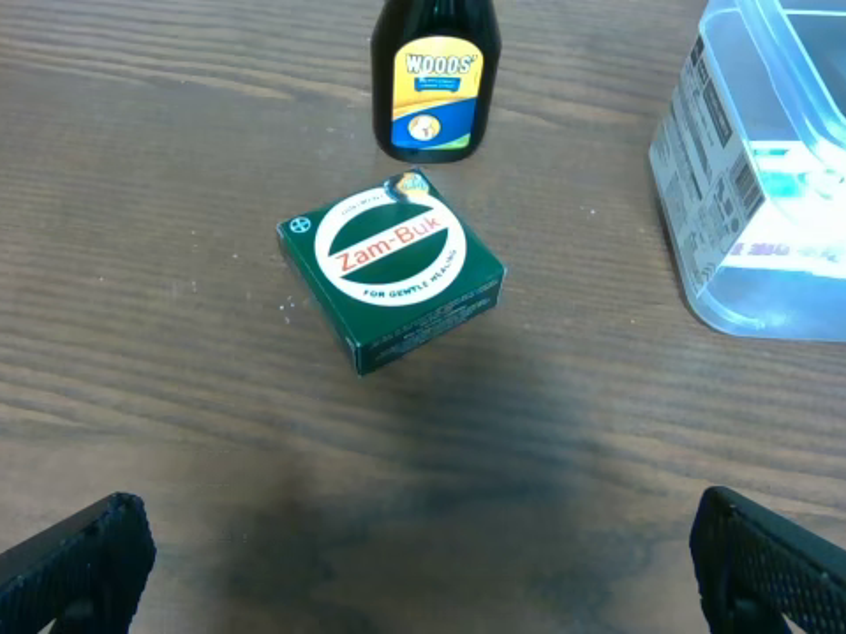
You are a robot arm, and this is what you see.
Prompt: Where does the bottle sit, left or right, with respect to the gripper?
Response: right

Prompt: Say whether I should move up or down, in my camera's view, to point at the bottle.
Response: up

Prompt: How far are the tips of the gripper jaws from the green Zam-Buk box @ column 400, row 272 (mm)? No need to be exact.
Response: 125

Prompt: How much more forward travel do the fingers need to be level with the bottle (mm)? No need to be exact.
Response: 173

